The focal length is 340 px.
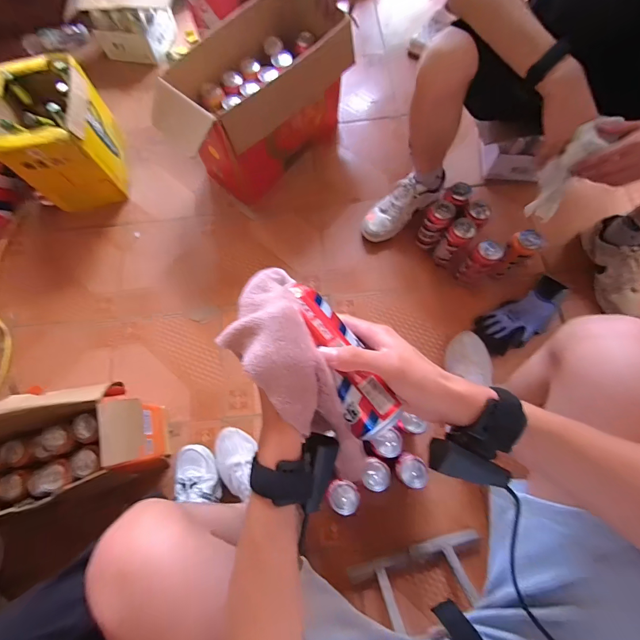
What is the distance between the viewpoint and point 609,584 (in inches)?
14.11

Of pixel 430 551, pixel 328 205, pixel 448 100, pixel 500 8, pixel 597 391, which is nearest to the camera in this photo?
pixel 597 391

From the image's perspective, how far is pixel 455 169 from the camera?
3.695 ft

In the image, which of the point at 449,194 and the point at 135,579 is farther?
the point at 449,194

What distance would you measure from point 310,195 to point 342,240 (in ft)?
0.55

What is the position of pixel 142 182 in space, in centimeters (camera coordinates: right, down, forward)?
(-56.6, -44.1, 105.0)

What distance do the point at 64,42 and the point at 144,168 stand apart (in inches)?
28.24

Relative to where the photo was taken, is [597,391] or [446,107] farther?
[446,107]

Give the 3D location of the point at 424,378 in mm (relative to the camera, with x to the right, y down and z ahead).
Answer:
(91, 50, 302)

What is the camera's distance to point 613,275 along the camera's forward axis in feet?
2.89

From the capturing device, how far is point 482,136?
0.95 meters

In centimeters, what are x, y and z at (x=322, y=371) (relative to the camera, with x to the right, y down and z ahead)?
(0.2, 4.5, 30.4)

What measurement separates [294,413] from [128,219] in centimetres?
102.8

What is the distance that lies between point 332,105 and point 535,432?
104.9 centimetres

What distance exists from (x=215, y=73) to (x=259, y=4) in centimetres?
18.8

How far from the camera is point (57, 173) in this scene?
0.91m

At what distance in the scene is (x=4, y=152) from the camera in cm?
80.1

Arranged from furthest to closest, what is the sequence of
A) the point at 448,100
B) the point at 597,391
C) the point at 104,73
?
the point at 104,73 → the point at 448,100 → the point at 597,391

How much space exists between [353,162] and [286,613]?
1179 millimetres

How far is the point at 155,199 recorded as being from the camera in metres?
1.04

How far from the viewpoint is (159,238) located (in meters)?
1.02

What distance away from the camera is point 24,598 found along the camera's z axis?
388mm

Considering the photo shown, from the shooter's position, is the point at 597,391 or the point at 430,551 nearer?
the point at 597,391
